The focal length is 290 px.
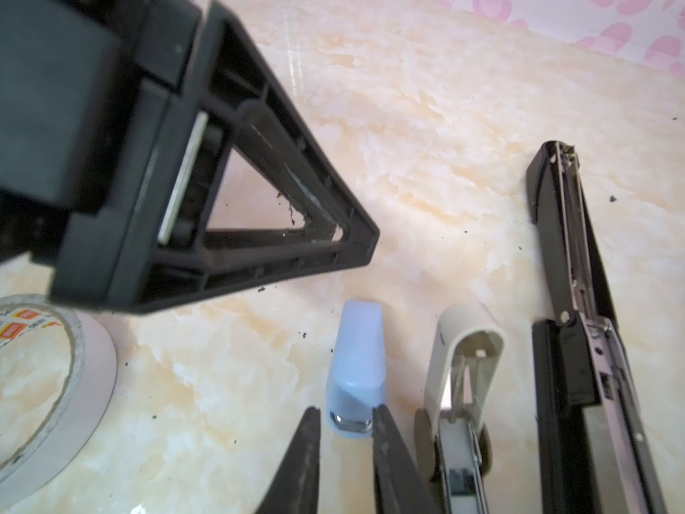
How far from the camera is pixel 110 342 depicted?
16.5 cm

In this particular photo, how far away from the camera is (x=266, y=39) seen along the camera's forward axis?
1.179 ft

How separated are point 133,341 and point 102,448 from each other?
5.0cm

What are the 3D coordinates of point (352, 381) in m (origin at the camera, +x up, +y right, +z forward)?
(-0.045, 0.004, 0.112)

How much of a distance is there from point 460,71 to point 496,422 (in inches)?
13.21

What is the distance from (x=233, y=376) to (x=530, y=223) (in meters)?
0.23

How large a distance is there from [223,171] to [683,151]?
398 millimetres

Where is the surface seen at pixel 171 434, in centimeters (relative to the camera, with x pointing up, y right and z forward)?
(-8.4, -8.6, 14.5)

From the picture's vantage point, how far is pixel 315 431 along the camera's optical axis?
0.08 m

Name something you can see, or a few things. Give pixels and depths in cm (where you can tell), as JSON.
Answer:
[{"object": "cream mini stapler", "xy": [465, 347], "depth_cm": 10.9}, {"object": "tape roll", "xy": [91, 369], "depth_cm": 14.3}, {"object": "closed blue mini stapler", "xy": [355, 356]}]

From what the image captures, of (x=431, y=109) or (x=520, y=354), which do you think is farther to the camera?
(x=431, y=109)

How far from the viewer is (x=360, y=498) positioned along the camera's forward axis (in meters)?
0.13

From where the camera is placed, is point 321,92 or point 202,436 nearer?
point 202,436

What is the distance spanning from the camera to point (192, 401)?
15.3 cm

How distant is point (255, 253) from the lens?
0.280 feet

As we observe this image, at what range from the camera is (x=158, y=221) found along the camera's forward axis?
0.06m

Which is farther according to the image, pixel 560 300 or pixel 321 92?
pixel 321 92

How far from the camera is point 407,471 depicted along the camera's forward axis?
0.216 ft
